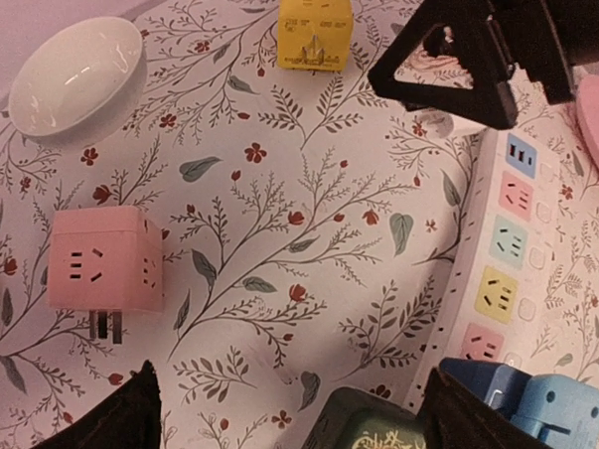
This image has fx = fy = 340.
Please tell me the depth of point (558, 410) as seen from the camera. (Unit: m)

Close to 0.114 meters.

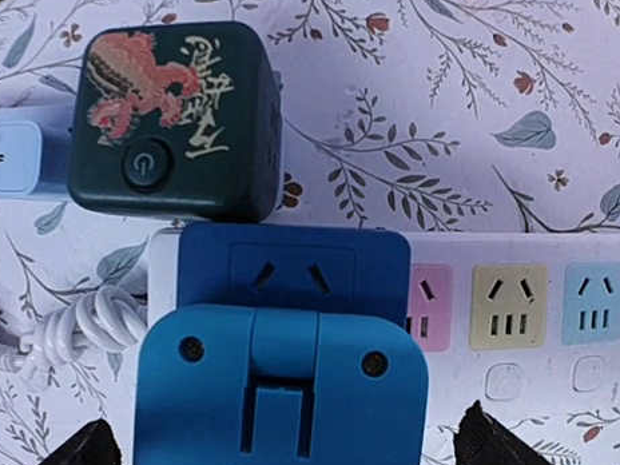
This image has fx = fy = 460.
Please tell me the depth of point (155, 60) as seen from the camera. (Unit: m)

Close to 0.117 meters.

